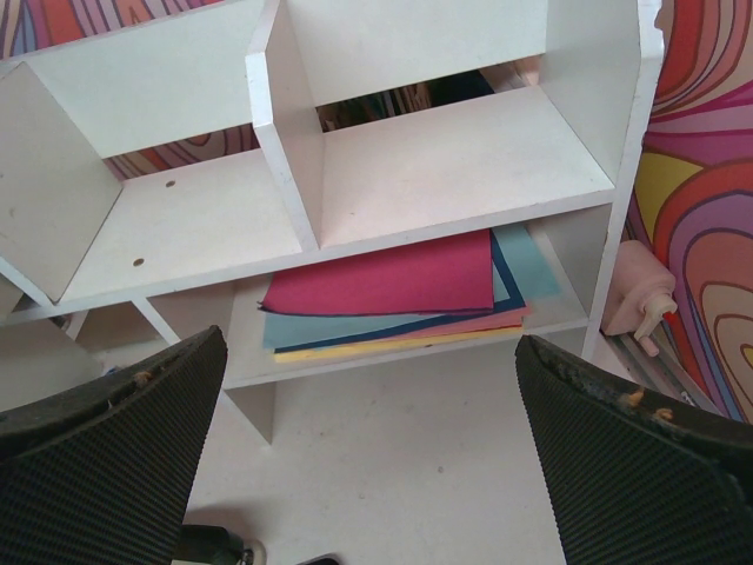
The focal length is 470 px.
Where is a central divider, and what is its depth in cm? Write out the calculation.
Location: (288, 130)
Opposite edges: (258, 22), (319, 245)
Apparent span = √((319 − 258)² + (245 − 22)²) = 231 px
Actual span ≈ 13.4 cm
Distance from the camera = focal length × actual span / apparent span = 470 × 13.4 / 231 = 27.3 cm
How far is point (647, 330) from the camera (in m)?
0.466
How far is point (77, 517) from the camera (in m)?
0.077
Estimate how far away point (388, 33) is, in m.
0.330
